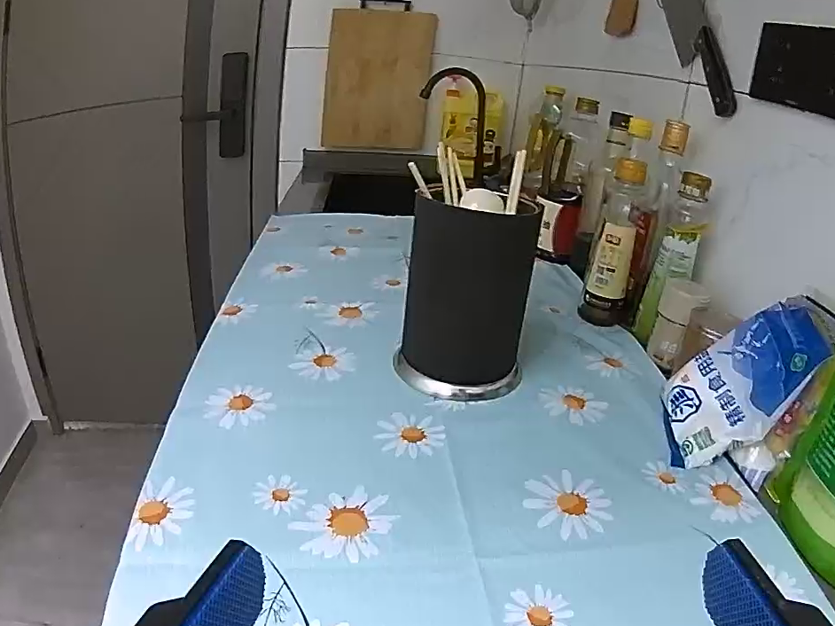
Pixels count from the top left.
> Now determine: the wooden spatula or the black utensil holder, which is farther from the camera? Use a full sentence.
Ranking the wooden spatula and the black utensil holder by depth, the farther comes out as the wooden spatula.
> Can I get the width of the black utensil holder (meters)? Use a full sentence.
The width across the black utensil holder works out to 0.100 m.
